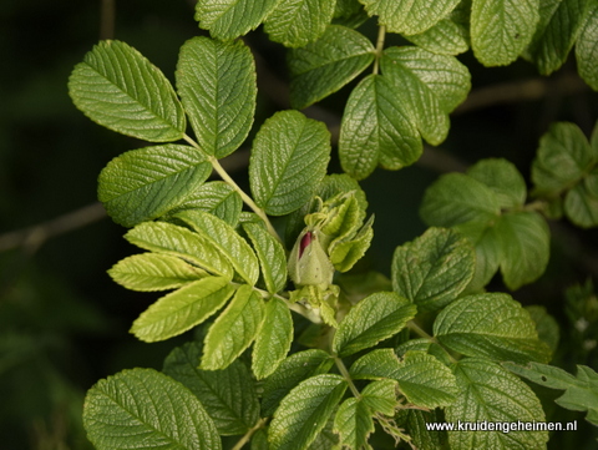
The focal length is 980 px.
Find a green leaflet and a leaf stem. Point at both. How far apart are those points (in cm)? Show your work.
Green leaflet: pixel (490, 329), depth ~ 31.6 cm
Leaf stem: pixel (379, 47), depth ~ 34.4 cm
Gap in the image plane ~ 10.2 cm
Depth gap = 34.4 - 31.6 = 2.8 cm
Straight-line distance = sqrt(gap in the image plane**2 + depth gap**2) = sqrt(10.2**2 + 2.8**2) = 10.6 cm
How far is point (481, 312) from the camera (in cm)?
31.8
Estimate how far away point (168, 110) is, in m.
0.32
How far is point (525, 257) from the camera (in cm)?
37.1
